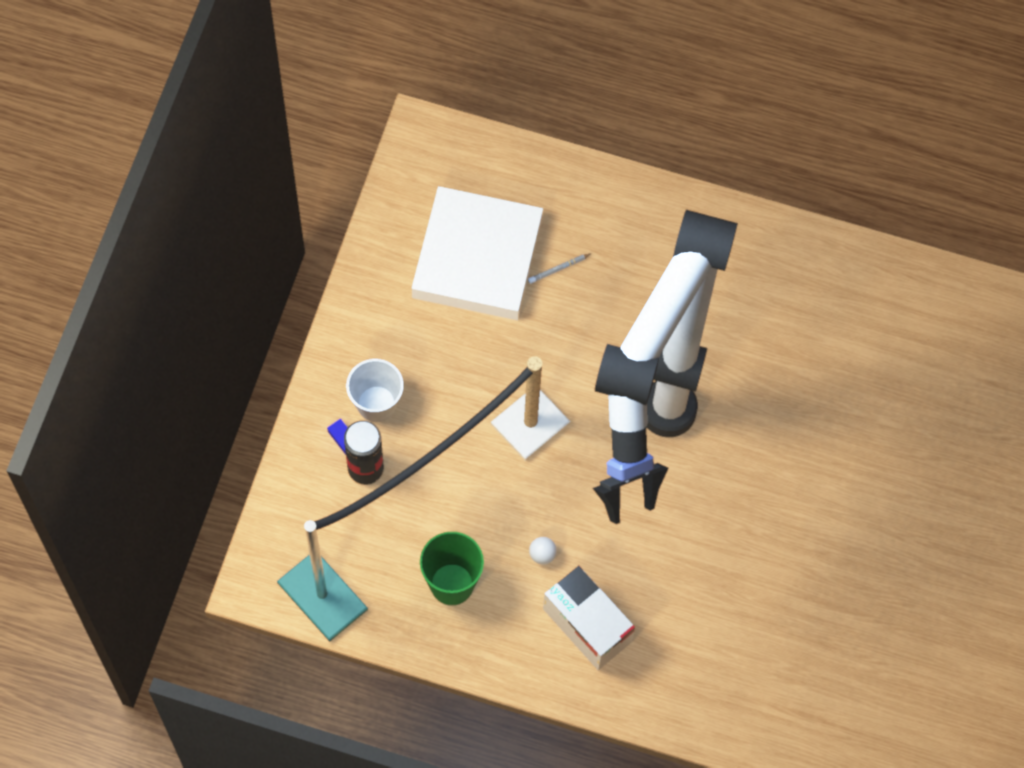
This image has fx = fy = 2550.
closer to viewer the spot at (433, 277) vs the spot at (290, 360): The spot at (433, 277).
the can at (364, 452) observed depth: 3.59 m.
estimated depth of the cup at (451, 566): 3.67 m.
the box at (477, 253) camera distance: 3.81 m.
the pencil at (557, 268) z-depth: 3.84 m.
